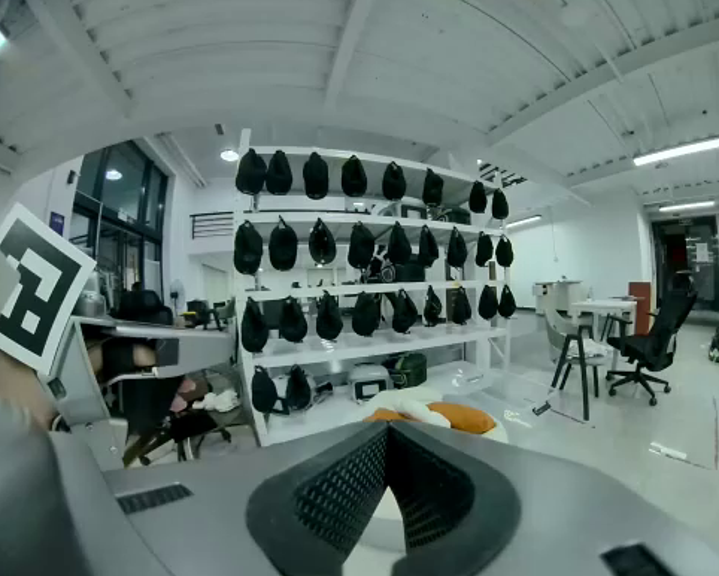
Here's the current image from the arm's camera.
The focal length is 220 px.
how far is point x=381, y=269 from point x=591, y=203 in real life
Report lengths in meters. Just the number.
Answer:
4.90
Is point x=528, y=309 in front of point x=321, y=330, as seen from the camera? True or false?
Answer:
false
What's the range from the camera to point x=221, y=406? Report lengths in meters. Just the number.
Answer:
1.09
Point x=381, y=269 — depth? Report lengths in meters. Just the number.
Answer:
1.74
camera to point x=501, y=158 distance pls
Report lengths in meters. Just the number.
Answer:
2.38
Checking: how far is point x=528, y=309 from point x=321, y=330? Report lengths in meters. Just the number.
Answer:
5.46
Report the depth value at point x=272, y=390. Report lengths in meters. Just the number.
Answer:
1.09
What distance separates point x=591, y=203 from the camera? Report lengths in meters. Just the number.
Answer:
3.05
